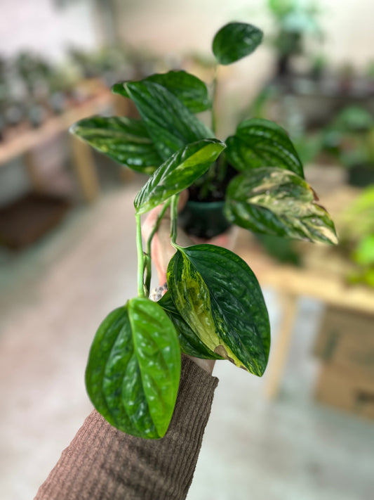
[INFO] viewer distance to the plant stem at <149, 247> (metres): 0.601
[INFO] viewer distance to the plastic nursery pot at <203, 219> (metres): 0.829
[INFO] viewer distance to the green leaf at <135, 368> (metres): 0.498
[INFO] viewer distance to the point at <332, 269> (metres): 1.177
